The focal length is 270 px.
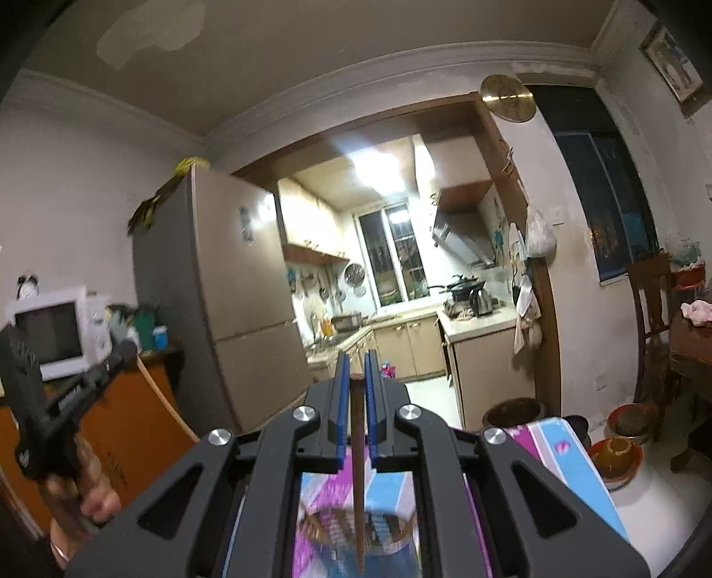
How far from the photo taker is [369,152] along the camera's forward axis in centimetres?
215.8

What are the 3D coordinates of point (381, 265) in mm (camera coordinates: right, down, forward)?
(314, -383, 3642)

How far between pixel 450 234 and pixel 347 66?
5.588 feet

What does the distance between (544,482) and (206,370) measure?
104.4cm

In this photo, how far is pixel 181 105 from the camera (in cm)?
112.9

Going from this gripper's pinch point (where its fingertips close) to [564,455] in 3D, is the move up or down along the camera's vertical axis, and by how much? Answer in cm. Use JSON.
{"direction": "down", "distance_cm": 29.4}

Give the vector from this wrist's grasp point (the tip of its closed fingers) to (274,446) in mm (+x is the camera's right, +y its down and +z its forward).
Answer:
(-24, 5, -66)

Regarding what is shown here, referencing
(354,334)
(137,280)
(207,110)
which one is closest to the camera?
(137,280)

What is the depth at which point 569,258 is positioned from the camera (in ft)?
3.63

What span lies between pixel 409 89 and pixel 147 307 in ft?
5.78

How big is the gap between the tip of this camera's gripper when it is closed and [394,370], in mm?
2929

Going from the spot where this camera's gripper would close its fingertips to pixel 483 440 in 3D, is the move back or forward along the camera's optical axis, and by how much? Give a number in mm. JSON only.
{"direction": "back", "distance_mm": 65}

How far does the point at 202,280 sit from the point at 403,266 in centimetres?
298.0

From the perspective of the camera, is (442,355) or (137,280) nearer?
(137,280)

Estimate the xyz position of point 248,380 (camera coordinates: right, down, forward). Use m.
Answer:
(-0.412, 0.323, 0.929)

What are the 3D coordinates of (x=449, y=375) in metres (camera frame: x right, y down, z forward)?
(1.041, 0.924, 2.891)

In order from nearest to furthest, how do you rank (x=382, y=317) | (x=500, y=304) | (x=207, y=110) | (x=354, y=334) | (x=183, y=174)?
(x=183, y=174), (x=207, y=110), (x=500, y=304), (x=354, y=334), (x=382, y=317)

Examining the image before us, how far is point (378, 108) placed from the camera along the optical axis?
1.31 m

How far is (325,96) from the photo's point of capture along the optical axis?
1359 mm

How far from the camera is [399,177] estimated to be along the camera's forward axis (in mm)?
2852

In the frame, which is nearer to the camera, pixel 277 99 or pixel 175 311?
pixel 175 311

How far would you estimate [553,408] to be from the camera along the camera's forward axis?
1.20 metres

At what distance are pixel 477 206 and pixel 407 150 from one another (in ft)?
2.72

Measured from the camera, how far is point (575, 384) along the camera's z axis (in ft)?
3.63

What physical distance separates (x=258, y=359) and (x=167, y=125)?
5.442 feet

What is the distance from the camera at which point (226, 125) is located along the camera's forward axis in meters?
1.52

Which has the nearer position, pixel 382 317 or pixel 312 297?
pixel 312 297
